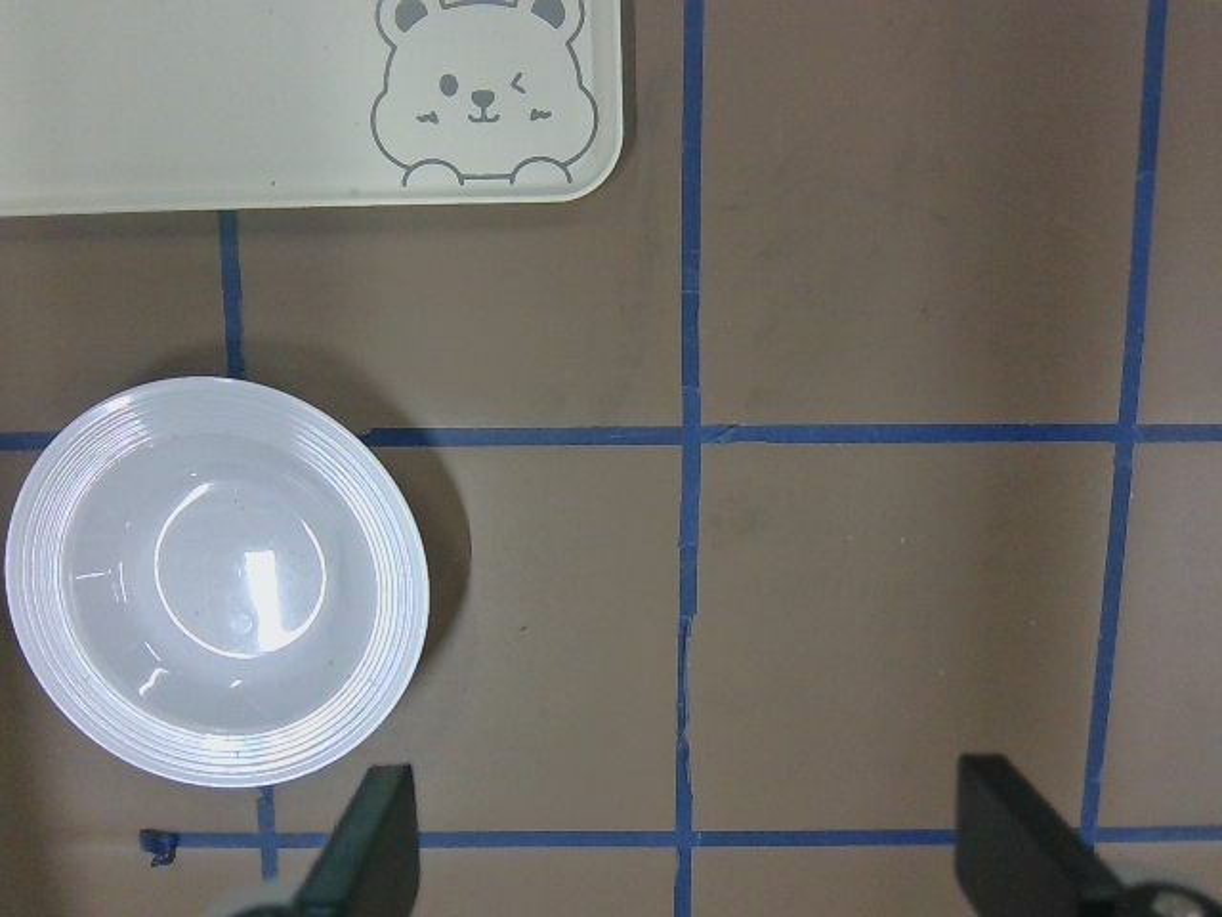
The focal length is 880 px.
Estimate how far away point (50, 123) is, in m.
0.45
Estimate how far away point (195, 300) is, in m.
0.47
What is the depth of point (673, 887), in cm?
52.4
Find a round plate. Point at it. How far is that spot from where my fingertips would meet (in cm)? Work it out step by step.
Where the fingertips would meet: at (682, 784), depth ~ 16.0 cm
Round plate: at (218, 577), depth ~ 48.9 cm
Forward = object depth - fingertip depth = 48.9 - 16.0 = 32.9 cm
Right of the fingertips ~ -23.5 cm
Down from the fingertips ~ 1.0 cm
Straight-line distance = sqrt(forward**2 + right**2 + down**2) = sqrt(32.9**2 + (-23.5)**2 + 1.0**2) = 40.4 cm
